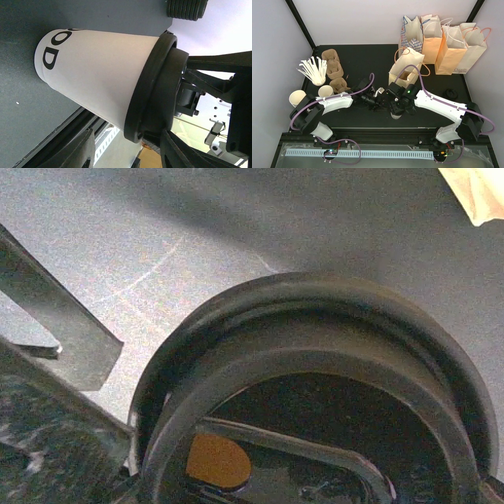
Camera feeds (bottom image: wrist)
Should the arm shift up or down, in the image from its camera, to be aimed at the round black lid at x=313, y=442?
In the picture, up.
